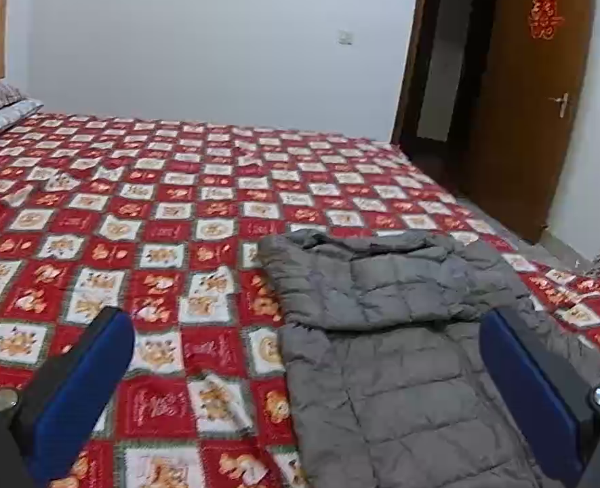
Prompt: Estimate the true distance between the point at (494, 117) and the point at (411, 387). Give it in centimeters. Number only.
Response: 282.9

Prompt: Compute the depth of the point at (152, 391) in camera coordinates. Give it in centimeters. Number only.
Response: 42.7

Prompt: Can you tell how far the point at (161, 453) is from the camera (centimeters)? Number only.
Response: 35.9

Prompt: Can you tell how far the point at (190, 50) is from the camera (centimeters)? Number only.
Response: 217.4

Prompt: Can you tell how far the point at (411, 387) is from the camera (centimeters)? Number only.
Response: 46.6

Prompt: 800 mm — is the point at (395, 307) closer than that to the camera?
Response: yes

